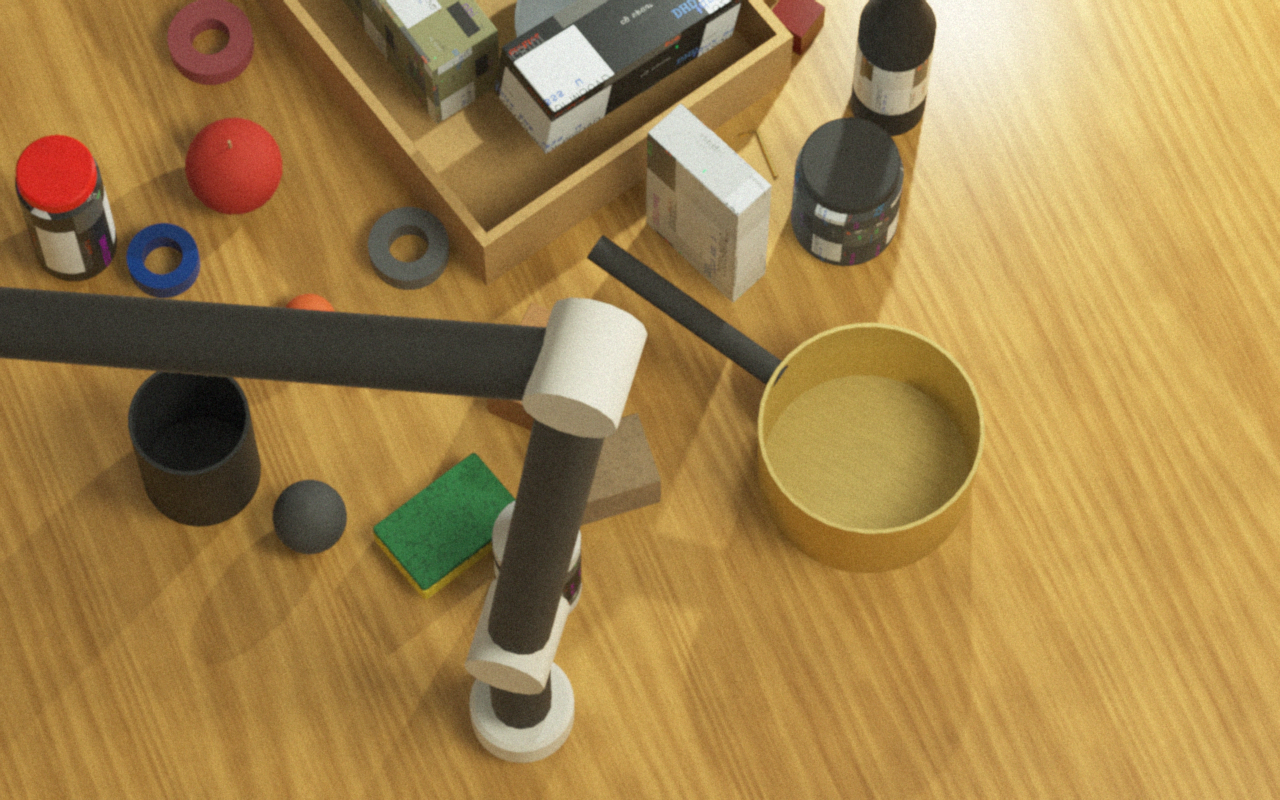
Operator: Depth of the pot located at 846,430 minus depth of the spot at 171,351?
(a) 0.21 metres
(b) 0.37 metres
(c) 0.66 metres
Robot: c
Operator: Could you check if the box located at 707,202 is closer to the camera than 5 metres?
(a) Yes
(b) No
Robot: a
Operator: What's the depth to the spot at 371,663?
(a) 6.62 metres
(b) 3.36 metres
(c) 1.70 metres
Robot: b
Operator: Work out how far the ball located at 309,516 is from the camera's viewpoint.
(a) 12.75 metres
(b) 6.53 metres
(c) 3.34 metres
(d) 24.90 metres
Robot: c
Operator: in the picture how much farther away the spot at 1053,180 is than the spot at 517,608
(a) 1.02 metres
(b) 0.47 metres
Robot: b
